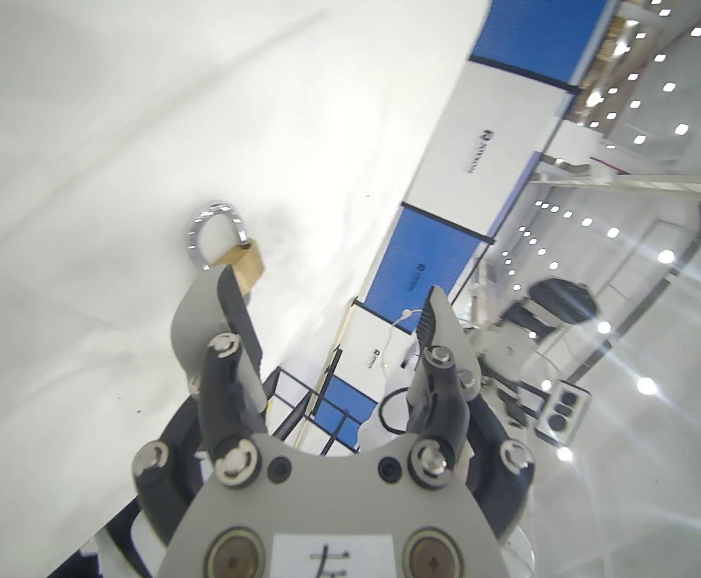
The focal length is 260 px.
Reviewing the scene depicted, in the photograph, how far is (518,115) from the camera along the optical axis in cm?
228.5

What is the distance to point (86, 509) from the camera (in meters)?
0.18

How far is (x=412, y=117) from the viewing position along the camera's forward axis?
344mm

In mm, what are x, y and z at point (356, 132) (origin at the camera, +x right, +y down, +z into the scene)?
(13, -146, 238)

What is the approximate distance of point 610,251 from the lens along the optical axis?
221.98 inches

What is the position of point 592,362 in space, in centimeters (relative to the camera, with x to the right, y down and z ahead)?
(652.9, 188.3, 643.4)

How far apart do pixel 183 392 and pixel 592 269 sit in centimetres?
844.5

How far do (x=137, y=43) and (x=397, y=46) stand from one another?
22.7cm

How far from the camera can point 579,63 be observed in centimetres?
195.0

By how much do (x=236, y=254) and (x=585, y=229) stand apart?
324.93 inches

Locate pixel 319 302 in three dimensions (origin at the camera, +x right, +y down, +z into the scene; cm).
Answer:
(-3.5, 1.9, 40.3)

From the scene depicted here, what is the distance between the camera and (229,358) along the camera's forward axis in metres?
0.08

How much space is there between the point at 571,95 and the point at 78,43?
3300mm

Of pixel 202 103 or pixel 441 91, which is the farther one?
pixel 441 91

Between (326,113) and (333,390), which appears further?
(333,390)

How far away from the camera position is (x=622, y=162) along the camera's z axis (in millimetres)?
4569

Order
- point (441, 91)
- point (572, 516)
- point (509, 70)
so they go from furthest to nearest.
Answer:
point (572, 516) > point (509, 70) > point (441, 91)

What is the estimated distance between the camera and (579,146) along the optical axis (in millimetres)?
4809

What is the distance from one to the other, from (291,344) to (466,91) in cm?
308.0

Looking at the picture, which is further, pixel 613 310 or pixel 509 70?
pixel 613 310

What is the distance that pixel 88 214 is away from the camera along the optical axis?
0.323ft

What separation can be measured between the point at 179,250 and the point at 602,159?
737.8cm

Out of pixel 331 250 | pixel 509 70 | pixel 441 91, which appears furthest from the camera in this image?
pixel 509 70
